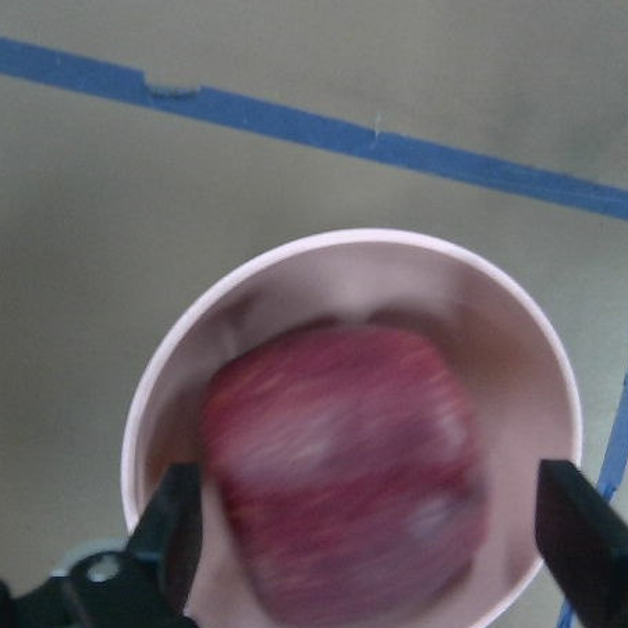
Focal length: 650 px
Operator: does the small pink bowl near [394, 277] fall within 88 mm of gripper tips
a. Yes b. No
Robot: a.
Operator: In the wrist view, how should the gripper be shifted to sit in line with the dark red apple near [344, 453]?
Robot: 6 mm left; 9 mm up.
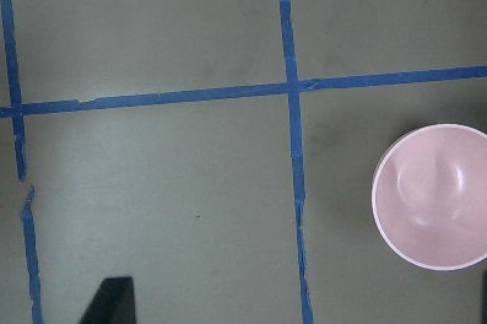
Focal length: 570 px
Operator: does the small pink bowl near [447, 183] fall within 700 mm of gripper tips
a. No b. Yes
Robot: b.
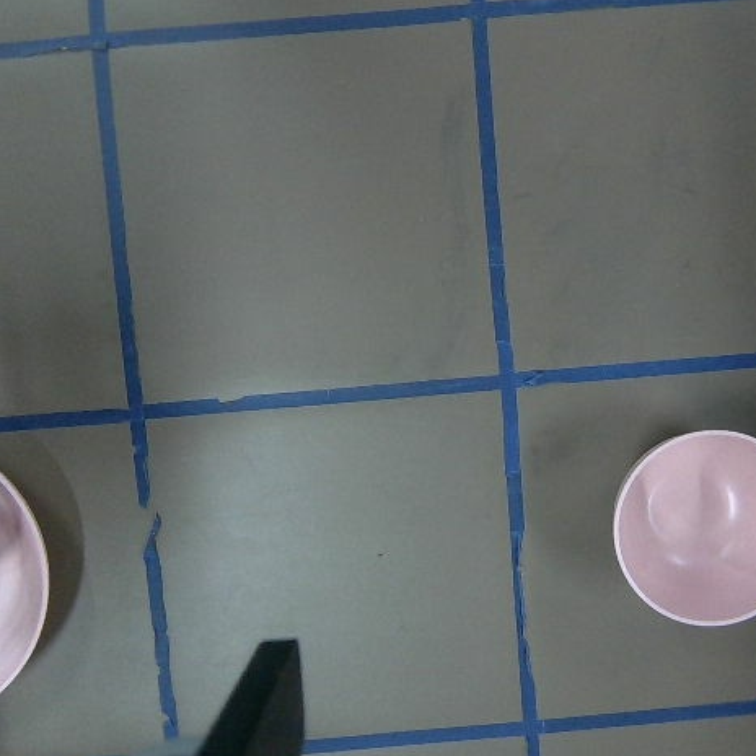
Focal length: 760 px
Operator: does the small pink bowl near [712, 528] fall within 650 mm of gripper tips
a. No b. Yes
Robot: b.
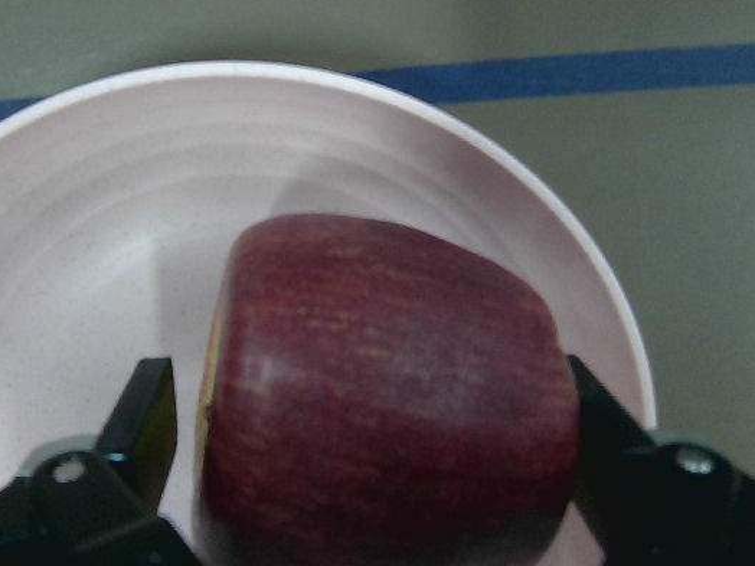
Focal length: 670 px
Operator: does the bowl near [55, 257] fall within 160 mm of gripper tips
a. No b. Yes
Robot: b.
